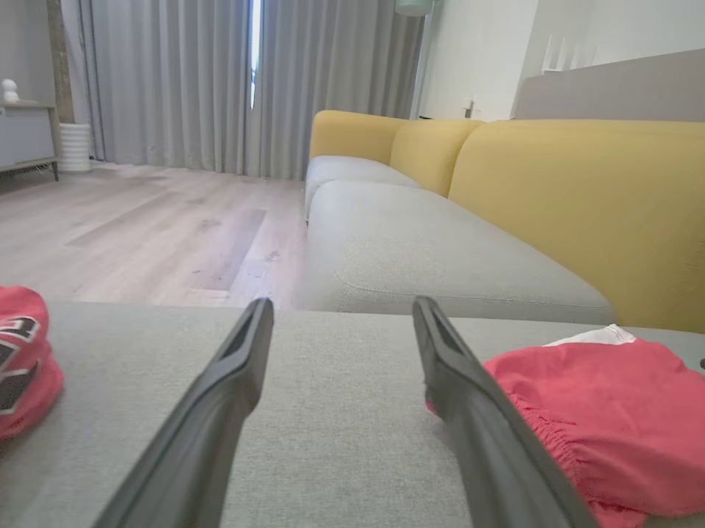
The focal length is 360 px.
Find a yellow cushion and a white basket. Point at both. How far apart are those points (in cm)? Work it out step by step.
Yellow cushion: at (431, 138), depth: about 189.6 cm
White basket: at (75, 133), depth: about 255.8 cm
Gap across the image: about 244.5 cm
Depth gap = 255.8 - 189.6 = 66.2 cm
Total distance = sqrt(gap across the image^2 + depth gap^2) = sqrt(244.5^2 + 66.2^2) = 253.3 cm
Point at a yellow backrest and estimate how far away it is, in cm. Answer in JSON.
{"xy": [662, 206], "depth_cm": 63.5}
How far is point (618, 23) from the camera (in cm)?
134.5
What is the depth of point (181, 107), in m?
3.241
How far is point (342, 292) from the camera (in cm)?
60.6
